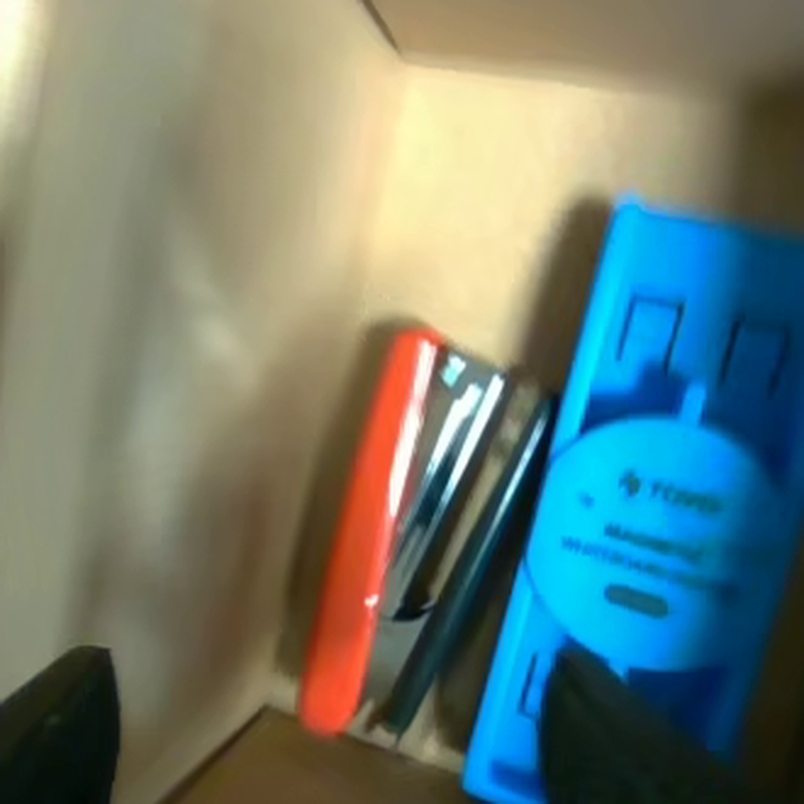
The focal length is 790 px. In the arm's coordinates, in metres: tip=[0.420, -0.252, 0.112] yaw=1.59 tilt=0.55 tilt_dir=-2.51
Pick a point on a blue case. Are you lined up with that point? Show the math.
Blue case: at (702, 386)
Going straight down, the gripper lands at: (456, 546)
Offset right in the picture ≈ 0.053 m
Offset up in the picture ≈ 0.039 m
Picture right, in the arm's axes = (cos(yaw), sin(yaw)) = (cos(1.59), sin(1.59)) = (-0.019, 1.000)
Picture up, in the arm's axes = (-sin(yaw), cos(yaw)) = (-1.000, -0.019)
Move = offset right · picture right + offset up · picture up = 0.053 · (-0.019, 1.000) + 0.039 · (-1.000, -0.019) = (-0.040, 0.052) m
Goal = tip + move = (0.420, -0.252) + (-0.040, 0.052) = (0.380, -0.200) m
Length of the move = √((-0.040)² + 0.052²) = 0.066 m
Lined up (within 0.02 m)? 0.066 ≥ 0.02, so no
